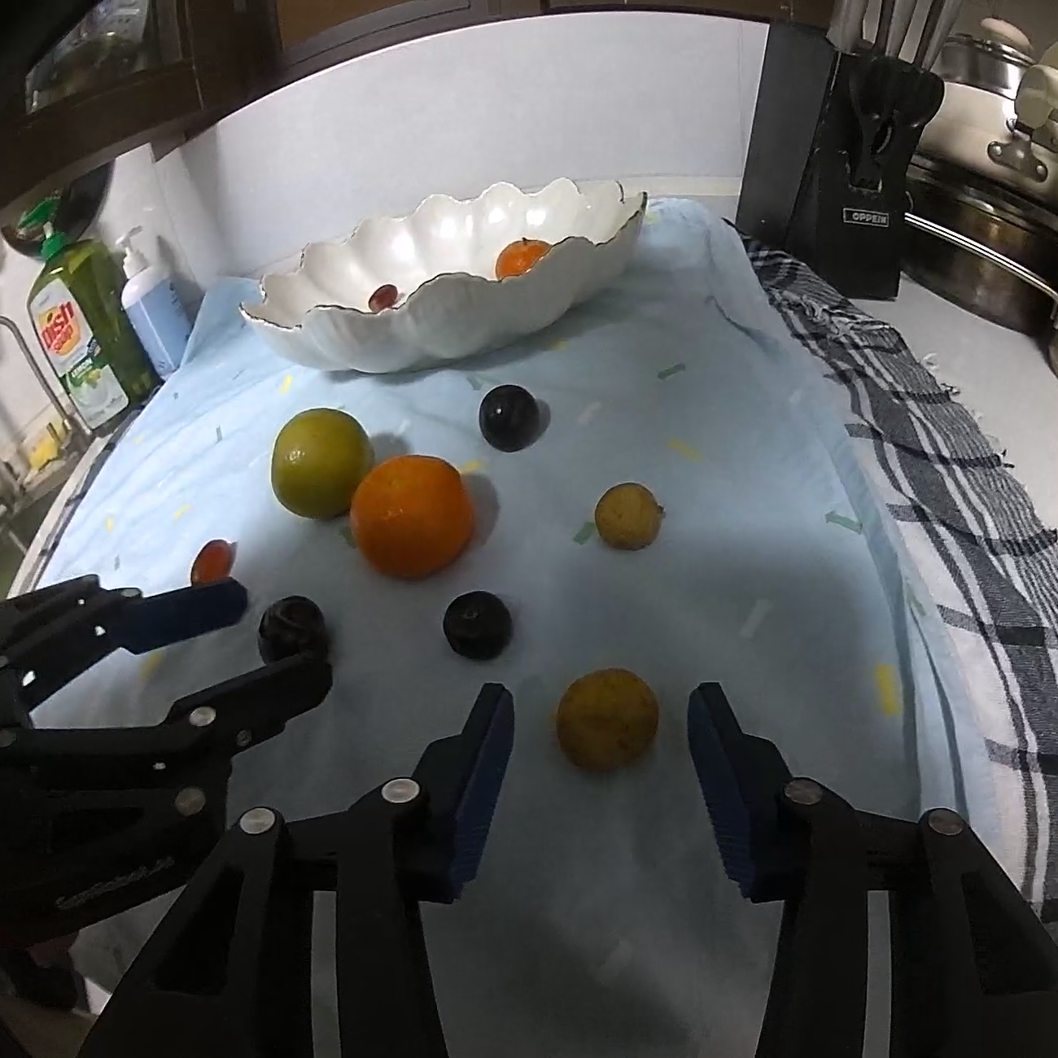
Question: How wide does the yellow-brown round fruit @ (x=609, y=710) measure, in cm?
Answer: The yellow-brown round fruit @ (x=609, y=710) has a width of 2.7 centimeters.

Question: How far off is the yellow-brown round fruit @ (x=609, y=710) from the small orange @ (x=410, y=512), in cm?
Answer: Measured in 3D, the distance from the small orange @ (x=410, y=512) to the yellow-brown round fruit @ (x=609, y=710) is 9.2 centimeters.

